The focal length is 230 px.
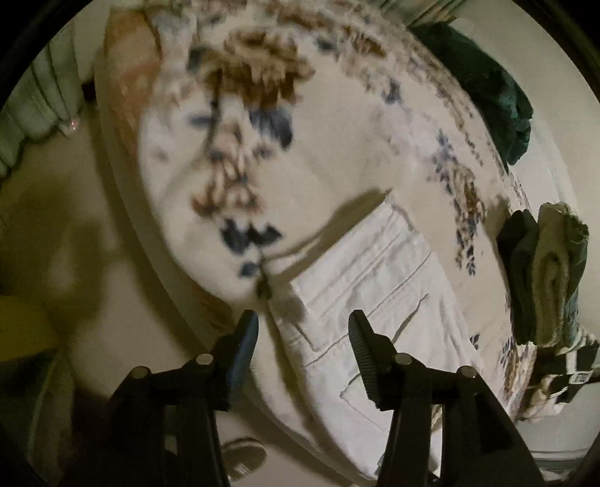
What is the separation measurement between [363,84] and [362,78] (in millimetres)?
17

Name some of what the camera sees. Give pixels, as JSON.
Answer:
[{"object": "blanket", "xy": [338, 150]}, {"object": "pants", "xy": [375, 285]}, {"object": "dark green garment", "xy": [488, 90]}]

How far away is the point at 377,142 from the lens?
10.34 inches

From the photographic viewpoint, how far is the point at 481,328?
0.306 meters

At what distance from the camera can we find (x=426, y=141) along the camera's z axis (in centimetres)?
32.6

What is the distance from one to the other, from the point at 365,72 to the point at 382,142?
0.552ft

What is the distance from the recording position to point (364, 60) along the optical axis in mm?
308

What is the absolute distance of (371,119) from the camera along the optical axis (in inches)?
10.57

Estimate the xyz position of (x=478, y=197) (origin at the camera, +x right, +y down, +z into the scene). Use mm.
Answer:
(383, -122, 382)

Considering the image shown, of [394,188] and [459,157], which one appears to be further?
[459,157]

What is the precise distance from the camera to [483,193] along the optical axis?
403mm

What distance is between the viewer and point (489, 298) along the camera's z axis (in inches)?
12.92

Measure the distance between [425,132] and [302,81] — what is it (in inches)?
9.55

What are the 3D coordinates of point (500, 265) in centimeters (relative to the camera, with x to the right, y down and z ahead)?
(43.9, 2.8, 37.2)

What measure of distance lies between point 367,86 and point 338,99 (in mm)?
92

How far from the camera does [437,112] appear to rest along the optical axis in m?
0.387
